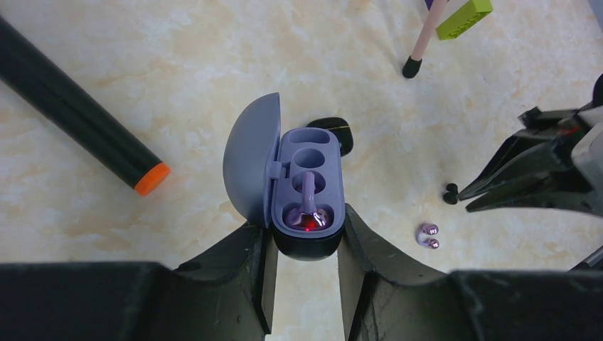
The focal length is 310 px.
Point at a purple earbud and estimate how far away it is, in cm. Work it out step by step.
Position in the image: (428, 229)
Edge pixels: (427, 223), (427, 246)
Size in pixels = 246 − 223 = 23 px
Real size ≈ 2.8 cm
Depth = focal length × real size / size in pixels = 310 × 2.8 / 23 = 37.7 cm
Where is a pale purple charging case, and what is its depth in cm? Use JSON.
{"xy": [267, 165], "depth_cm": 10.4}
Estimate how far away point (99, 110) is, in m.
0.248
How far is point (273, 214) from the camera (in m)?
0.109
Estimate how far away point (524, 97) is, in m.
0.482
